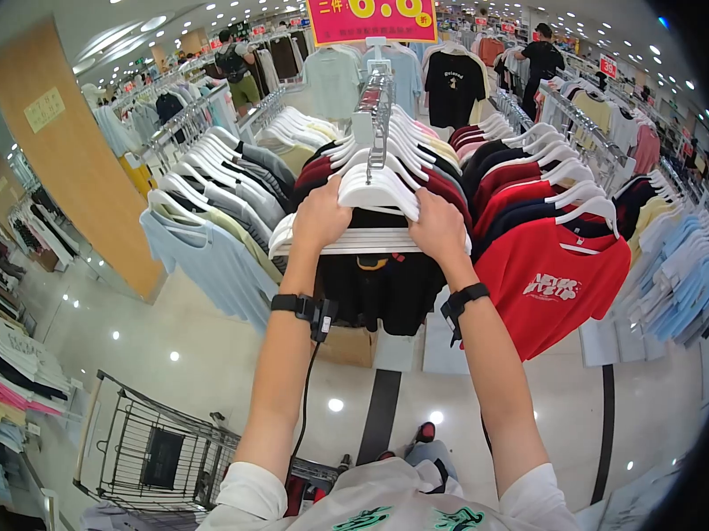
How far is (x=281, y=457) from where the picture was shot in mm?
268

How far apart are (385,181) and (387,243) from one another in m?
0.125

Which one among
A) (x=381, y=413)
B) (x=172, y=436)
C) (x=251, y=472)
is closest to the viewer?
(x=251, y=472)

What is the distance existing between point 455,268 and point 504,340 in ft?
0.436

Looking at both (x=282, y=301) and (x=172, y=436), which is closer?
(x=282, y=301)

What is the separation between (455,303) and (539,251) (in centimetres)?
26.7

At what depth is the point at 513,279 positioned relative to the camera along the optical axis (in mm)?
551

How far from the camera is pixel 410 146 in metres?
0.532

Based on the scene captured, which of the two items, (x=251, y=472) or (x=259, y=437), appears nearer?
(x=251, y=472)

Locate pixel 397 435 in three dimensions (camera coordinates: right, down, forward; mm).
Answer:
(248, 884, 1215)

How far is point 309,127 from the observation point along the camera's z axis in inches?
37.44

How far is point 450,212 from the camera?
42.7cm

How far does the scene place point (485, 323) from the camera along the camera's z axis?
1.156 ft

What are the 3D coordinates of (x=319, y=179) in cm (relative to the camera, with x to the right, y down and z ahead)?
(-7.3, -18.6, 56.1)

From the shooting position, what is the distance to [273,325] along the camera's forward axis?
362mm

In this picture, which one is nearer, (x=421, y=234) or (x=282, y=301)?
(x=282, y=301)

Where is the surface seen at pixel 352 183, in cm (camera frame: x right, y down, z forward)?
(-0.2, -12.4, 40.0)

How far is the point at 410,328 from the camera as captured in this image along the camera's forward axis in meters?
0.882

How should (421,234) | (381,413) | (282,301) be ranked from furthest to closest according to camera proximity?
(381,413) → (421,234) → (282,301)

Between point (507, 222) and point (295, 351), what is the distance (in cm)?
45.9

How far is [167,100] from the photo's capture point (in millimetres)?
1681

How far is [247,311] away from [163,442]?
0.625m

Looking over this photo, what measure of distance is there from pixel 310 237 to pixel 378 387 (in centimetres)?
121.9
